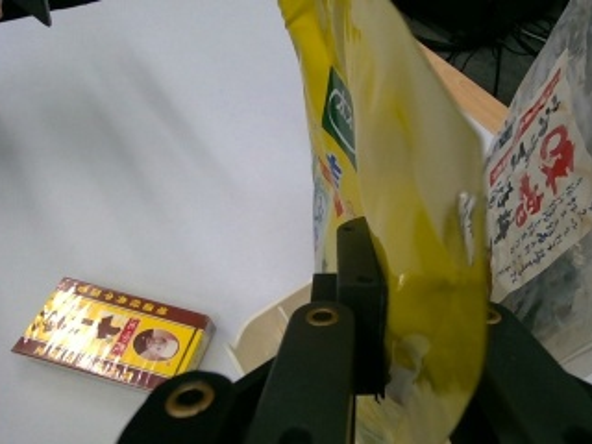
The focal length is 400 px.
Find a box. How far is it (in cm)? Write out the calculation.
Location: (110, 333)
Edge pixels: (39, 313), (200, 359)
Span in the image = sqrt((200 - 39)**2 + (359 - 313)**2) = 167 px
Real span ~ 12.2 cm
Distance from the camera = focal length * real span / span in the image = 400 * 12.2 / 167 = 29.2 cm
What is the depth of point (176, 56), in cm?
49.2
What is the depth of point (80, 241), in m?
0.346
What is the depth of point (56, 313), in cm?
28.6
